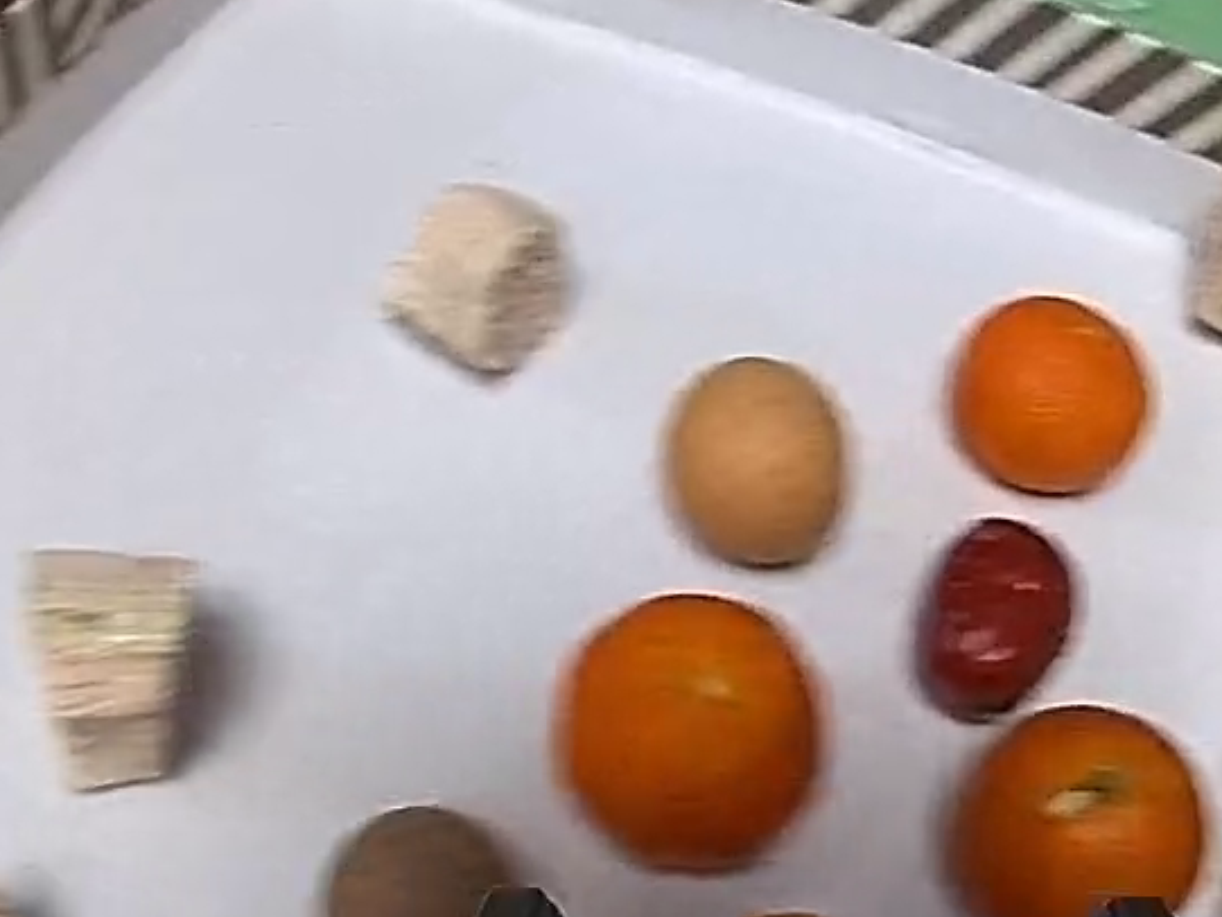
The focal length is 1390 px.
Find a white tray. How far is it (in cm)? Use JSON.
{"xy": [116, 32], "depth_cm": 20.9}
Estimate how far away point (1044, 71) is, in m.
0.24
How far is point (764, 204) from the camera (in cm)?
23.9
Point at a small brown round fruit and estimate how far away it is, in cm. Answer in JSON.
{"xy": [414, 902], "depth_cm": 14.3}
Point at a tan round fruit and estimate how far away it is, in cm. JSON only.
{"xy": [760, 461], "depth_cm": 18.4}
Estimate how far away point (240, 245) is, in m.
0.21
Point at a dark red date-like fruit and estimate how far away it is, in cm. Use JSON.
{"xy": [997, 619], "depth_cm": 18.2}
